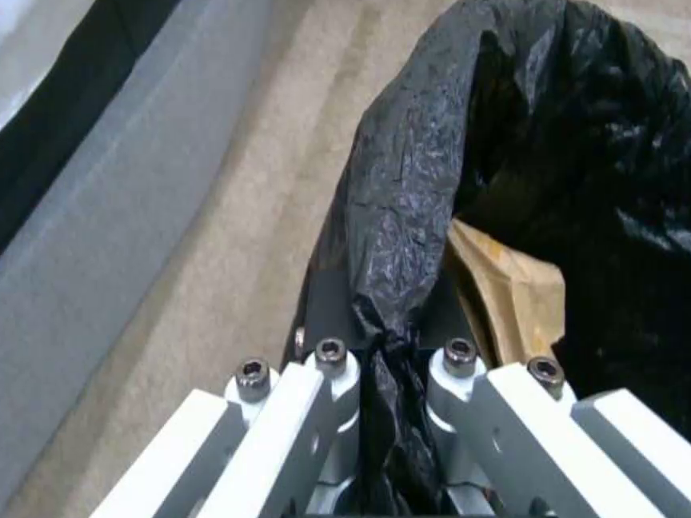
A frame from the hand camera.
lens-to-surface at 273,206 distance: 610 mm
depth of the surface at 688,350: 201 mm
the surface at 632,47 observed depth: 154 mm
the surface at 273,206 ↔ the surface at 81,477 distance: 356 mm
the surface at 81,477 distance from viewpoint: 440 mm
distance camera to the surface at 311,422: 79 mm
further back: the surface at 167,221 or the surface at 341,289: The surface at 167,221
